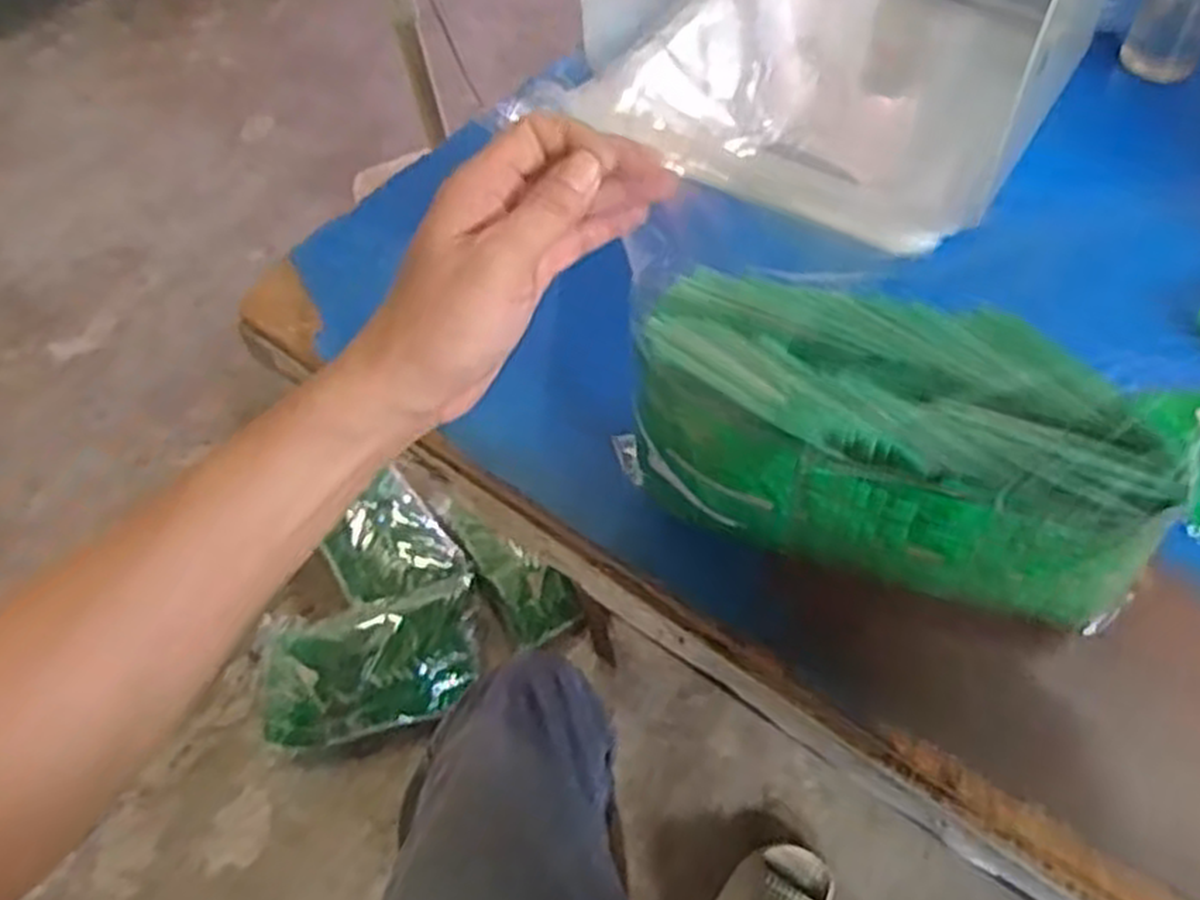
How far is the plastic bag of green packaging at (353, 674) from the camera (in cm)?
116.5
